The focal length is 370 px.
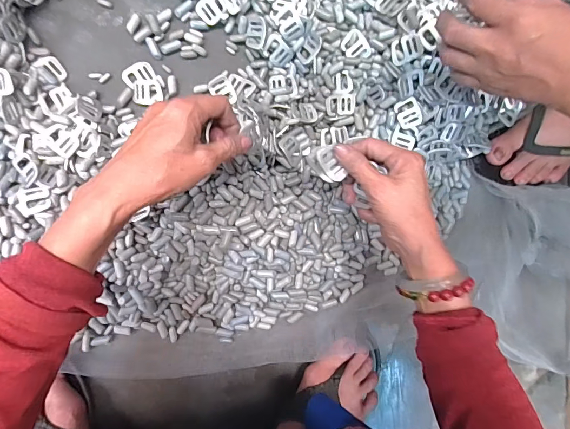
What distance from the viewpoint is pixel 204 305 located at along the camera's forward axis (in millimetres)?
439

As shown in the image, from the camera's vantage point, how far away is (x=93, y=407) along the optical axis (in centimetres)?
43.0

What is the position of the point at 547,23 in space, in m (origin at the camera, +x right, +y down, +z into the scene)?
(0.195, -0.141, 0.264)

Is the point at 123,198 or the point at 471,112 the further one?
the point at 471,112

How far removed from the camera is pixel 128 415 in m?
0.44

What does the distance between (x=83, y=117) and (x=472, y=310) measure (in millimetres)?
417

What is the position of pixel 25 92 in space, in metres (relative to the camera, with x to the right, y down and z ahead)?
(-0.266, -0.125, 0.379)

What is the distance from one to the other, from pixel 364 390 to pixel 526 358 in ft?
0.70

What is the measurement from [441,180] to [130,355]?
1.398 feet

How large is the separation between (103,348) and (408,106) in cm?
44.0

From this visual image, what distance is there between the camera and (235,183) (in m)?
0.41

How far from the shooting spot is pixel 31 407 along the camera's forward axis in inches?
9.55

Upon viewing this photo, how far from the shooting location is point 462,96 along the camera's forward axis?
0.39 metres

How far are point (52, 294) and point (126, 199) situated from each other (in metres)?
0.07

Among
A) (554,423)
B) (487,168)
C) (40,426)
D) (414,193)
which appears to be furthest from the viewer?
(554,423)

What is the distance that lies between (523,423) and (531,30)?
29.6cm

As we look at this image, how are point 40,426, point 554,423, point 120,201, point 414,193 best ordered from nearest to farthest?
1. point 120,201
2. point 414,193
3. point 40,426
4. point 554,423

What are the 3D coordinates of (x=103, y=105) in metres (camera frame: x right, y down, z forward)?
(-0.201, -0.120, 0.408)

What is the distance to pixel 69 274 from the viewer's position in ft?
0.78

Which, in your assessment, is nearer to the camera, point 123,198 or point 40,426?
point 123,198

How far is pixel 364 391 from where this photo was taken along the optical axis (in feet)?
1.46

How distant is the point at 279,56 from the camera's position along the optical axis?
0.42 meters

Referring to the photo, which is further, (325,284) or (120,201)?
(325,284)
